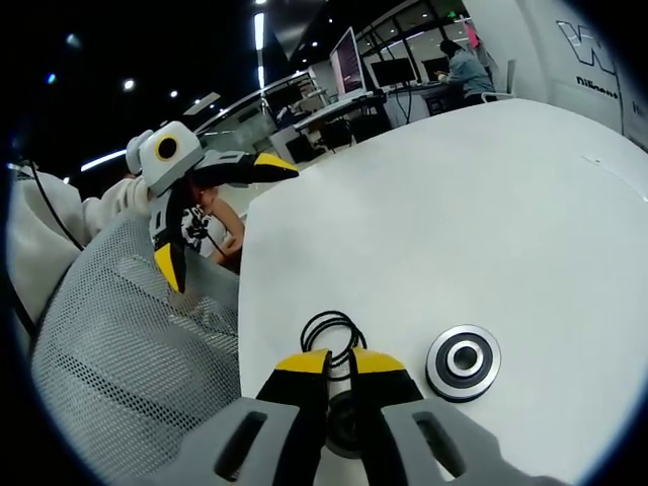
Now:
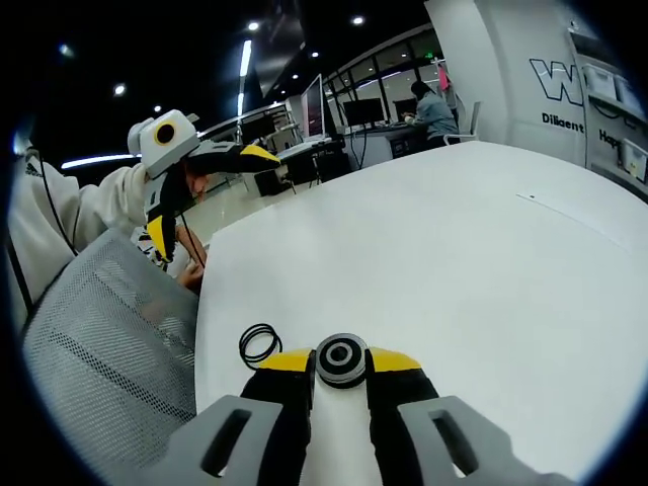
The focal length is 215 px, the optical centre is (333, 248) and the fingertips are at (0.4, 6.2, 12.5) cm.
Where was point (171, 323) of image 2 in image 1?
[209, 303]
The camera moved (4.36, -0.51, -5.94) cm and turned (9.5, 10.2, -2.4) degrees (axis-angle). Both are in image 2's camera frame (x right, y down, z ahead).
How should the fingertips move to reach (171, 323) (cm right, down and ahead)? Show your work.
Same point in image 1: (209, 303)
Lens distortion: too large to triangulate
Estimated depth ≈ 21.3 cm
Right of the camera ≈ -21.5 cm
Down from the camera ≈ 10.0 cm
Offset = (right, down, depth) - fingertips = (-21.5, 10.0, 21.3) - (0.4, 6.2, 12.5) = (-21.9, 3.8, 8.8) cm
Is that point where the fingertips would close? no
